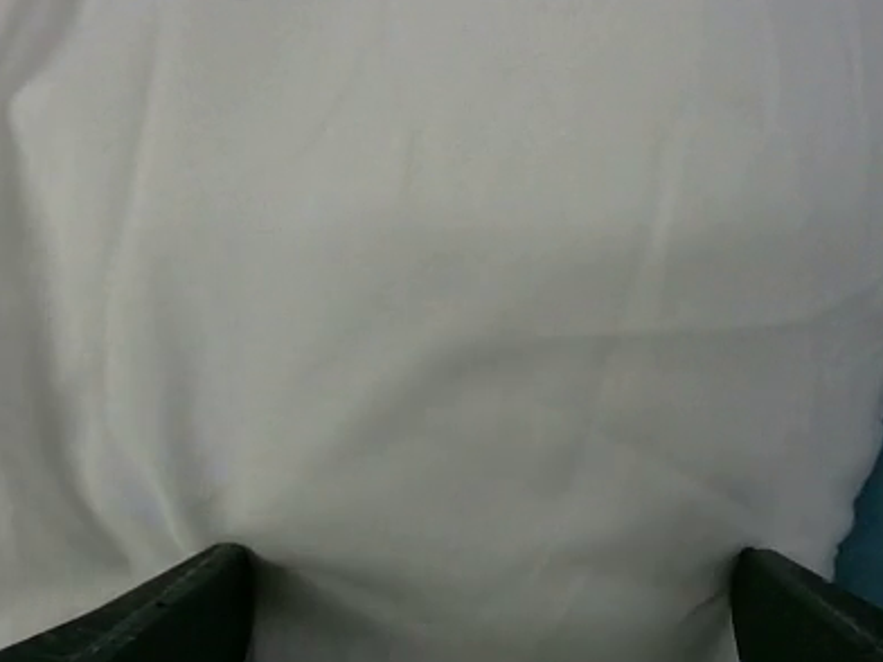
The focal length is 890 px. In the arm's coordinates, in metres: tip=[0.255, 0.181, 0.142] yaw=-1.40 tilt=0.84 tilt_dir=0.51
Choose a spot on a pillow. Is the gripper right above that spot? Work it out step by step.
Pillow: pixel (476, 262)
Where the gripper would land: (471, 551)
Gap right in the picture ≈ 0.001 m
Gap up in the picture ≈ 0.048 m
Picture right, in the arm's axes = (cos(yaw), sin(yaw)) = (cos(-1.40), sin(-1.40)) = (0.170, -0.985)
Picture up, in the arm's axes = (-sin(yaw), cos(yaw)) = (0.985, 0.170)
Move = gap right × picture right + gap up × picture up = 0.001 × (0.170, -0.985) + 0.048 × (0.985, 0.170) = (0.047, 0.007) m
New position = tip + move = (0.255, 0.181) + (0.047, 0.007) = (0.302, 0.188) m
Length of the move = √(0.047² + 0.007²) = 0.048 m
Lined up (within 0.02 m)? 0.048 ≥ 0.02, so no
